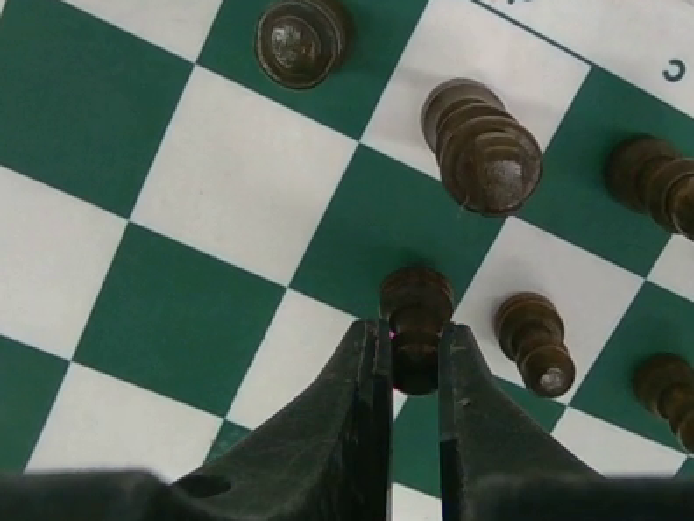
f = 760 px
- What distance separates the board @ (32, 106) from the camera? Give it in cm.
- Roughly 16.4 cm.
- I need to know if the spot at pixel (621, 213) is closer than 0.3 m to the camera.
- yes
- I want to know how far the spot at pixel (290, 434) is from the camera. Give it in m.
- Its depth is about 0.091 m.
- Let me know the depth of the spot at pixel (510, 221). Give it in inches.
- About 6.7 in from the camera.
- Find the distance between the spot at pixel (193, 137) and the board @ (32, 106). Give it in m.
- About 0.032 m.
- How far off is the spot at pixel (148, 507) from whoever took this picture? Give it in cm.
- That's 3.8 cm.
